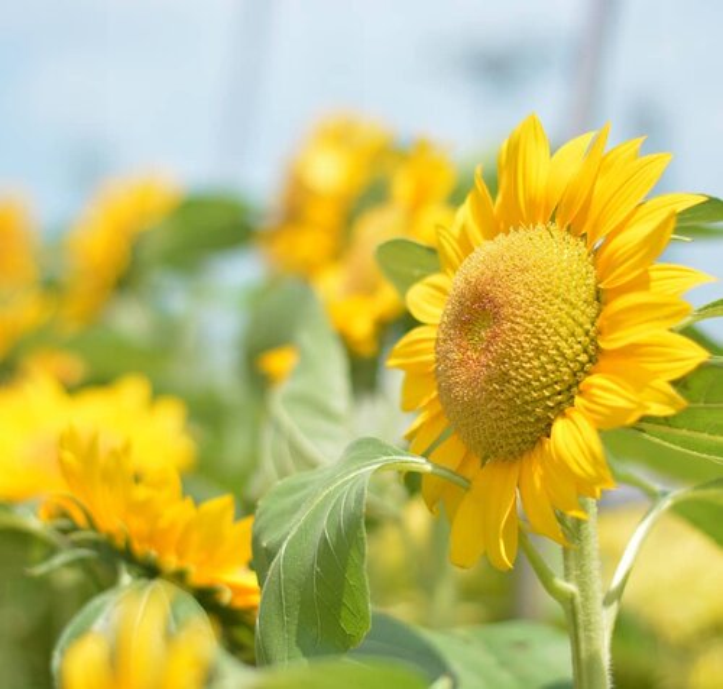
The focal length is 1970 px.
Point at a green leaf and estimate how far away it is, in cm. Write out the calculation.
Location: (317, 555)
Endpoints: (282, 662), (357, 442)
Apparent size = sqrt((357 - 282)^2 + (662 - 442)^2) = 232 px
Real size: about 7.7 cm
Depth = focal length * real size / apparent size = 1970 * 7.7 / 232 = 65.4 cm
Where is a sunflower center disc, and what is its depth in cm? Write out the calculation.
Location: (516, 337)
Endpoints: (482, 456), (551, 225)
Apparent size = sqrt((551 - 482)^2 + (456 - 225)^2) = 241 px
Real size: about 8.3 cm
Depth = focal length * real size / apparent size = 1970 * 8.3 / 241 = 67.8 cm
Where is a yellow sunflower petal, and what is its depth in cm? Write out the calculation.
Location: (531, 171)
Endpoints: (531, 225), (532, 115)
Apparent size = sqrt((532 - 531)^2 + (225 - 115)^2) = 110 px
Real size: about 3.9 cm
Depth = focal length * real size / apparent size = 1970 * 3.9 / 110 = 69.8 cm
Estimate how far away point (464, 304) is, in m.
0.695
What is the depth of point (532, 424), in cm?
66.8
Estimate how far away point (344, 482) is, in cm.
65.9
